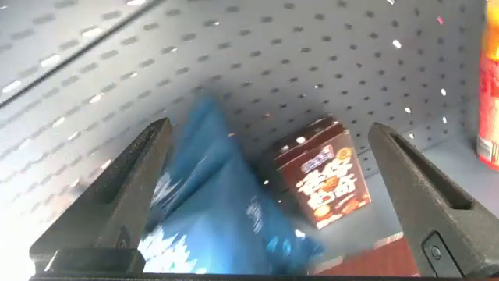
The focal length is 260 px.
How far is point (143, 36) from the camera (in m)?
0.24
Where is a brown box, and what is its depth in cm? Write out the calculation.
Position in the image: (316, 160)
Edges: (289, 190), (356, 154)
Span in pixels = √((356 − 289)² + (190 − 154)²) = 76 px
True span ≈ 9.3 cm
Depth = focal length × true span ÷ span in pixels = 260 × 9.3 ÷ 76 = 31.8 cm
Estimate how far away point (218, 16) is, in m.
0.25
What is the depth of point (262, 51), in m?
0.28
